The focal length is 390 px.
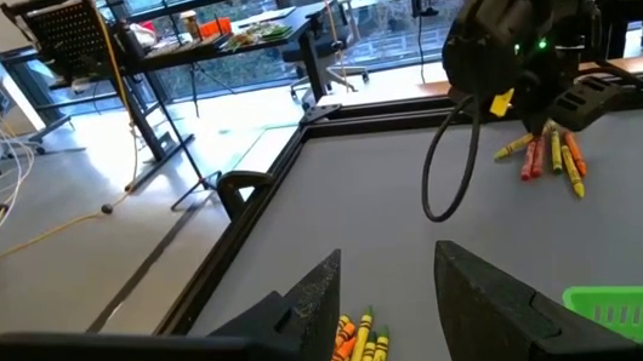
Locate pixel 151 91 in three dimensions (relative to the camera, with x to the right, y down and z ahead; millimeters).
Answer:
(-1471, -770, 3492)

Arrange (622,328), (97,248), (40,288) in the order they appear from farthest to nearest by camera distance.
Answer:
1. (97,248)
2. (40,288)
3. (622,328)

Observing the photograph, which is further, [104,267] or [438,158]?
[104,267]

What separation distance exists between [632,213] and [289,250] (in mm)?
332

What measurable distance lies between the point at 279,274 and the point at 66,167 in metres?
3.60

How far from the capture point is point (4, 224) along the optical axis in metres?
2.75

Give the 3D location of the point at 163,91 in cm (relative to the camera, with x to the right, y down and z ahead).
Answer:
(-147.1, -82.9, 375.9)

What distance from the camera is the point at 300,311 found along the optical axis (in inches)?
2.61

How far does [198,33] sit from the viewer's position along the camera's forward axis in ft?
7.08

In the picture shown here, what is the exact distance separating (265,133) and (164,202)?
851 millimetres

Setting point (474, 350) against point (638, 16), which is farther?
point (638, 16)

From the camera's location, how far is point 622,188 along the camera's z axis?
1.203 ft

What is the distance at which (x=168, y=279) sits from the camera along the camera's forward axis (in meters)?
1.80

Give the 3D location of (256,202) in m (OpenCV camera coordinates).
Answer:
(-0.081, 0.029, 0.499)

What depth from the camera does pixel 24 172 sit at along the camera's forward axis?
349.6 cm

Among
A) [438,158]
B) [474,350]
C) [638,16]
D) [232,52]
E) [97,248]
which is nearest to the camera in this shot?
[474,350]

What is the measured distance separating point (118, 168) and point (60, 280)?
46.57 inches

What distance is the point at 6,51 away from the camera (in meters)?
3.70

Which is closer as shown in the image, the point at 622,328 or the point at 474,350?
the point at 474,350

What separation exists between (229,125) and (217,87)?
2.269ft

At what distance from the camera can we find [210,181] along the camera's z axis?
248.4 centimetres

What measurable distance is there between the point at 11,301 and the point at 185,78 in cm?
231.0

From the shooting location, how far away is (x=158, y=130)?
3122 millimetres
